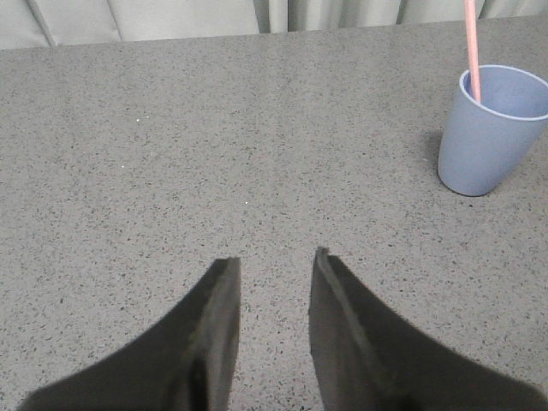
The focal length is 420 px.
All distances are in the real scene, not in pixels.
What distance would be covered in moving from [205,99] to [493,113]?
12.37 inches

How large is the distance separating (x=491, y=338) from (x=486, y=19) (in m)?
0.539

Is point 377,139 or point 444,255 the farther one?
point 377,139

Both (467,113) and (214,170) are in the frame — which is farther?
(214,170)

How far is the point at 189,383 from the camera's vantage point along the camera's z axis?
67mm

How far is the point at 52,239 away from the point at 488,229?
1.265 feet

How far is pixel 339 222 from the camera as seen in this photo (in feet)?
1.264

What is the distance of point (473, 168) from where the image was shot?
376 mm

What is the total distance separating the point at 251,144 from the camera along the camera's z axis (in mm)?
455

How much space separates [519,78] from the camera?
37.1 cm

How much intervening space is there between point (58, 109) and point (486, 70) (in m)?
0.452

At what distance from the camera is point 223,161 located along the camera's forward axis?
1.430 feet

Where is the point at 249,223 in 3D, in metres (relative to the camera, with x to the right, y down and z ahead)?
(-0.023, 0.034, 0.382)

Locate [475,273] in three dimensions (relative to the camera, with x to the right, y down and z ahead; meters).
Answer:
(0.167, 0.072, 0.351)

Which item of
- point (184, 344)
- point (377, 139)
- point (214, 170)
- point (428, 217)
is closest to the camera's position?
point (184, 344)

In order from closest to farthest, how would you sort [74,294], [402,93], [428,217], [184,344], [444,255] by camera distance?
1. [184,344]
2. [74,294]
3. [444,255]
4. [428,217]
5. [402,93]

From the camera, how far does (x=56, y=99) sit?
501 millimetres

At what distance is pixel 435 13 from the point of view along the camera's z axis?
0.668 metres

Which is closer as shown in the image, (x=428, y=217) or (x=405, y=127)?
(x=428, y=217)

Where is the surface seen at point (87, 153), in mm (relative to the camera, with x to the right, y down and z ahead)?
(-195, -34, 440)

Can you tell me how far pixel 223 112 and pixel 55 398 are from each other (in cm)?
45.1

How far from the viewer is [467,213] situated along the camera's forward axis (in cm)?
39.4

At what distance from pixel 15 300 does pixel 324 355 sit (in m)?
0.316
